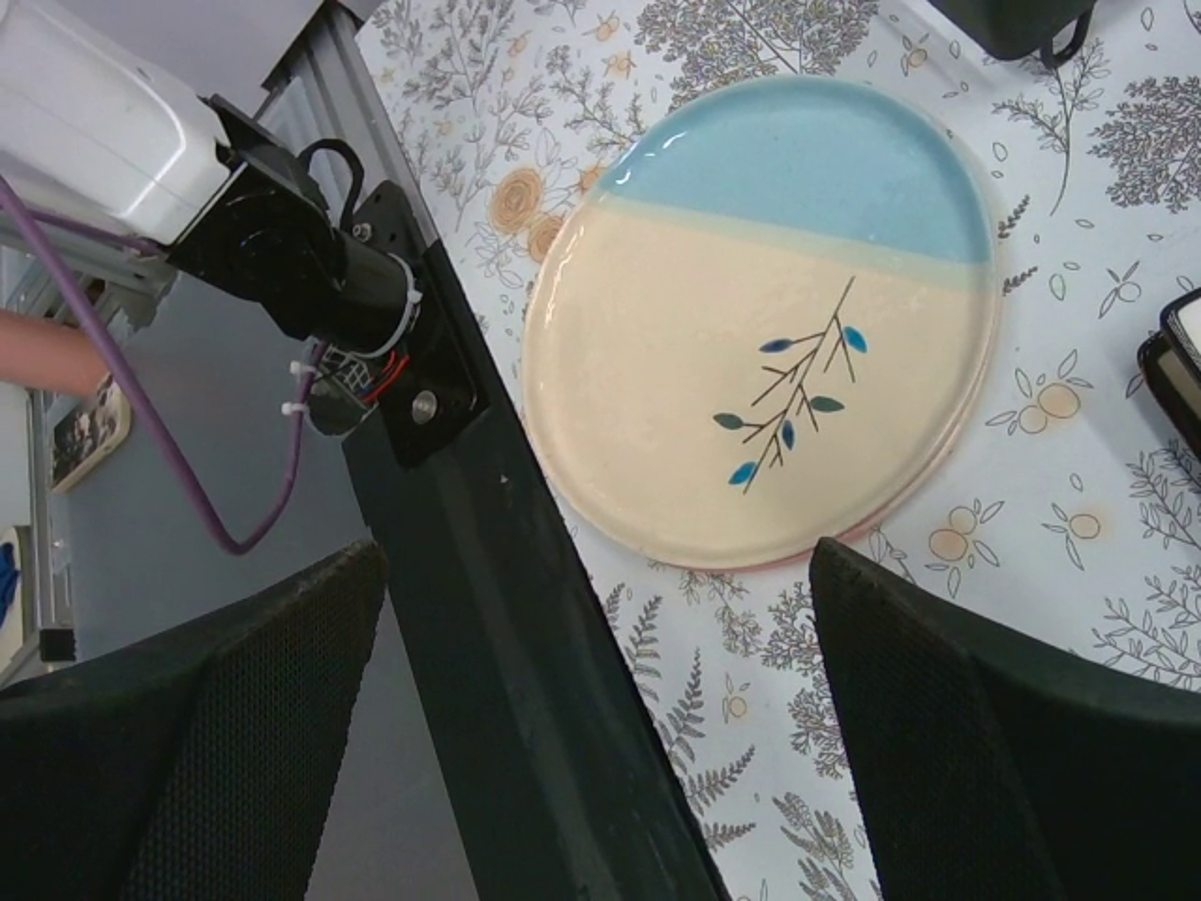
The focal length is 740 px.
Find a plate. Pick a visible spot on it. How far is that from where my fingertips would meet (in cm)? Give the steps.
Where the fingertips would meet: pixel (594, 553), depth ≈ 14.9 cm
Plate: pixel (760, 323), depth ≈ 29.8 cm
Ahead = object depth - fingertip depth = 29.8 - 14.9 = 14.9 cm
Right of the fingertips ≈ 6.6 cm
Down from the fingertips ≈ -7.4 cm
Total distance = √(ahead² + right² + down²) = √(14.9² + 6.6² + (-7.4)²) = 17.9 cm
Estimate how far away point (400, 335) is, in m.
0.432
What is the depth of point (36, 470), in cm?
78.3
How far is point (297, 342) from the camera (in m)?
0.524
